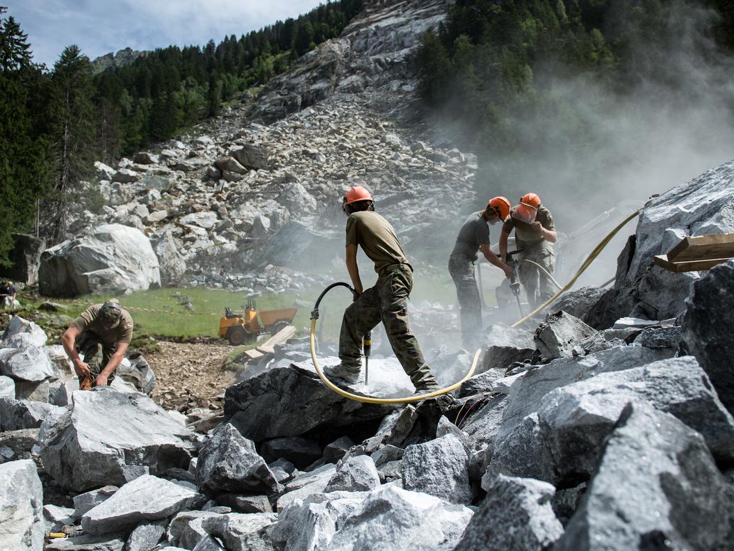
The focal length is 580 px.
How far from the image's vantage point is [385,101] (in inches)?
2512

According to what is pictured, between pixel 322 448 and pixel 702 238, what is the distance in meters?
3.22

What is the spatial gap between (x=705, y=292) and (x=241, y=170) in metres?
44.4

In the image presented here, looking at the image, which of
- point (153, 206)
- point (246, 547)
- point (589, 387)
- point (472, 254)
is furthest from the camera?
point (153, 206)

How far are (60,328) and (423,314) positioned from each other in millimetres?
7043

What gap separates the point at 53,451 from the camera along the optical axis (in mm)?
4303

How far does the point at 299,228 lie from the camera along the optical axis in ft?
93.0

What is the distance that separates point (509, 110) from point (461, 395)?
3622cm

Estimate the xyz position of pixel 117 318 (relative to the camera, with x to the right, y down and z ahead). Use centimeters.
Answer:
(-284, 50, 665)

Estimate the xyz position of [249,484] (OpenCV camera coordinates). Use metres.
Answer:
(-0.75, 1.33, 3.68)

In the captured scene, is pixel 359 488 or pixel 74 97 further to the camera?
pixel 74 97

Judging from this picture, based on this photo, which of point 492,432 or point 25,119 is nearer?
point 492,432

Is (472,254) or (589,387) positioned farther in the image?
(472,254)

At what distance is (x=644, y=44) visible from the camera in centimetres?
3630

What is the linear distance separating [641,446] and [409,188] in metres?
35.4

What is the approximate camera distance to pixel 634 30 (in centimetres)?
3823

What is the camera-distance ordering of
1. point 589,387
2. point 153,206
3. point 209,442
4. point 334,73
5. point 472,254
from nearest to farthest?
1. point 589,387
2. point 209,442
3. point 472,254
4. point 153,206
5. point 334,73

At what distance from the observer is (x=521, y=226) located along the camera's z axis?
7.73 meters

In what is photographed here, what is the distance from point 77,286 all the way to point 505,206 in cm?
1943

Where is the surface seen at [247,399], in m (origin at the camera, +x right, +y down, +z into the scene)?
(-1.07, 1.11, 5.19)

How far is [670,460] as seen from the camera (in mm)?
1492

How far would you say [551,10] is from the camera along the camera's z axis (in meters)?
59.1

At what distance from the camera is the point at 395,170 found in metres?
40.1
